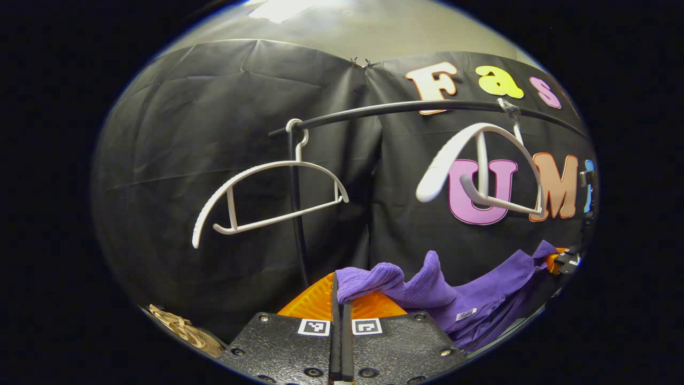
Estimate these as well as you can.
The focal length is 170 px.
The scene depth at the spot at column 324, row 66 is 0.593 m.
The camera sees the spot at column 382, row 148 at a depth of 0.747 m.
Comparing the spot at column 374, row 319 with the dark rail @ column 406, row 108, the object at greater depth is the dark rail @ column 406, row 108.
Measured from the camera, the spot at column 458, row 117 is 0.498 m away.
Relative to the camera, the spot at column 375, row 306 sits at a depth of 0.082 m.
The scene depth at the spot at column 458, row 277 is 0.490 m.
In camera coordinates, the spot at column 348, row 75 has a depth of 0.698 m.
The direct distance between the dark rail @ column 406, row 108 and the spot at column 324, row 66 works out to 0.720 m.
